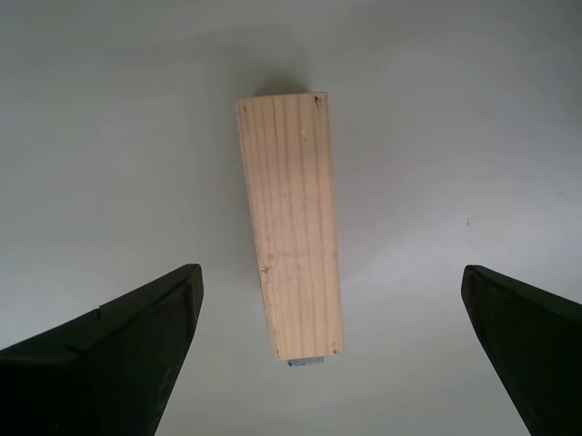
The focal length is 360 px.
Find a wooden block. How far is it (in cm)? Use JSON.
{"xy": [284, 129], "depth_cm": 13.8}
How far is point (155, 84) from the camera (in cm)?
18.6
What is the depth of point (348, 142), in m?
0.200
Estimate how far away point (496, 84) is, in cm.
19.3
